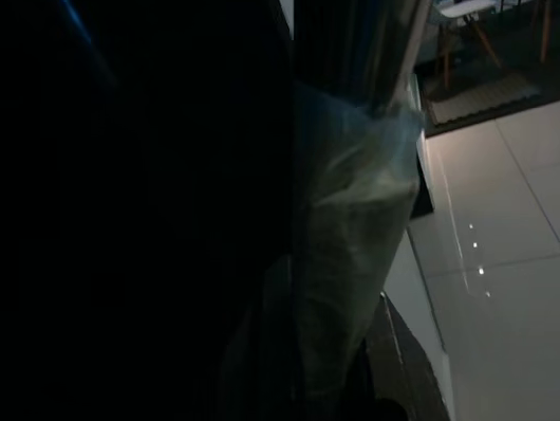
Give me the direct distance from the surface at (383, 363) to the surface at (434, 397).
Answer: 0.9 cm
what depth is the surface at (315, 414) at
Options: 6.7 cm | 15.4 cm | 10.2 cm
Answer: 6.7 cm
Estimate depth: the surface at (398, 348).
Options: 18.3 cm | 7.0 cm | 11.3 cm
Answer: 7.0 cm
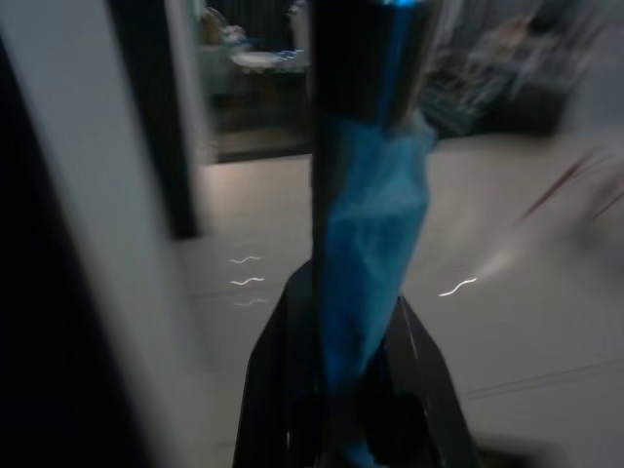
Give me the direct distance from the surface at (256, 357) to the surface at (341, 365).
Options: 14.9 cm | 1.6 cm | 3.4 cm | 7.1 cm
Answer: 1.6 cm
what depth is the surface at (321, 343) at
Options: 3.2 cm | 6.9 cm
Answer: 6.9 cm
Estimate depth: the surface at (341, 365).
Options: 3.7 cm | 6.9 cm
Answer: 6.9 cm
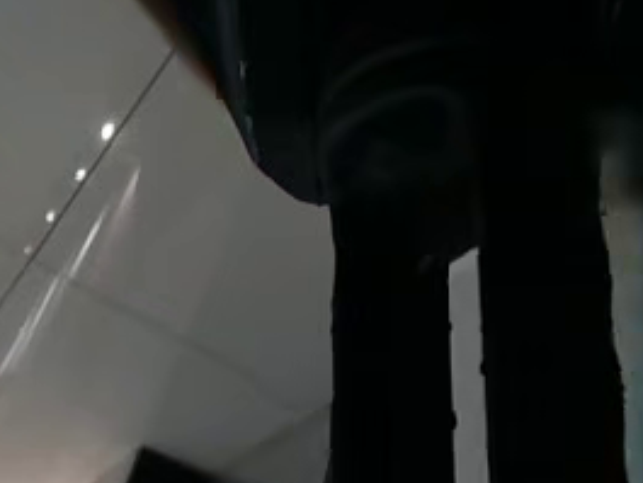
Give me the direct distance from the surface at (285, 117) to the surface at (331, 185).
Answer: 0.6 cm
what depth is the surface at (299, 117) at
Options: 19.1 cm | 11.9 cm | 7.4 cm | 30.6 cm
Answer: 7.4 cm
Estimate depth: the surface at (331, 185).
Options: 7.4 cm | 3.7 cm | 1.8 cm | 15.0 cm
Answer: 7.4 cm
